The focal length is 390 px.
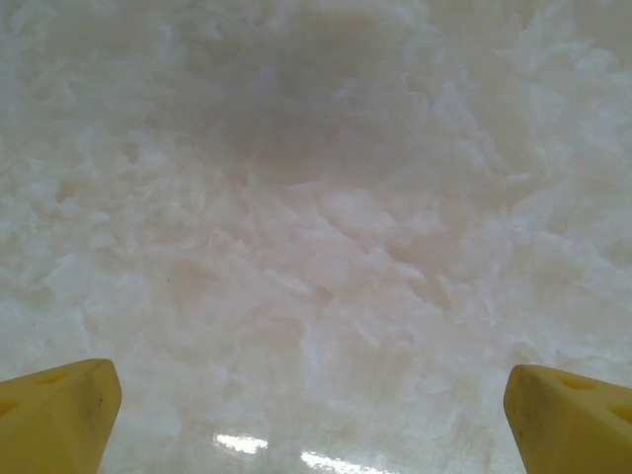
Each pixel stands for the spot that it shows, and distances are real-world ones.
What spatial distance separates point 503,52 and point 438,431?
230 mm

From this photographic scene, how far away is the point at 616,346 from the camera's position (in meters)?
0.227

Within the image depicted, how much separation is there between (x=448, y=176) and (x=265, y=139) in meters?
0.113

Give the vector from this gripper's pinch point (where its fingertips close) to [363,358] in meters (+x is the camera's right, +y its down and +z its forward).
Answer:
(0.031, 0.036, 0.135)

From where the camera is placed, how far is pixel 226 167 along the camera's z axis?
0.771 ft

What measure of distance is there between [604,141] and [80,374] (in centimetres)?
28.5

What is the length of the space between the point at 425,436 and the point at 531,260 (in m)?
0.122

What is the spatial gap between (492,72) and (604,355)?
181 mm

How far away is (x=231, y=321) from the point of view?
231 mm

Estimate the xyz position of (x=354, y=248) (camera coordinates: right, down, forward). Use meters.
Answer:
(0.026, 0.005, 0.231)

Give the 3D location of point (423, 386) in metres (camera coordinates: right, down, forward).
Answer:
(0.067, 0.086, 0.228)

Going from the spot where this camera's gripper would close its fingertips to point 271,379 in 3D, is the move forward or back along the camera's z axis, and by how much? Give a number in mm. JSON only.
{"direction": "forward", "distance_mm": 135}

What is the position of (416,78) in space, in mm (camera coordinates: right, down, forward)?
(65, -98, 235)

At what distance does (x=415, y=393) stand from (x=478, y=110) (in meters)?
0.174

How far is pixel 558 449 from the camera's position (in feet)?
0.251

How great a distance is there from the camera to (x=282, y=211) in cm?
23.3

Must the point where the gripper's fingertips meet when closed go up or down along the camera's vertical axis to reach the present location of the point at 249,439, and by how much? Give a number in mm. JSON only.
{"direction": "down", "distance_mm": 84}

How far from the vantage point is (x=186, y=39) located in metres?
0.239

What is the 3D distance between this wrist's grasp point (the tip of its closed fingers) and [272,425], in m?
0.155

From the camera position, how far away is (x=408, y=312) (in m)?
0.229

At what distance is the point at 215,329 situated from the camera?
231mm

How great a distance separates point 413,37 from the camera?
0.773 feet
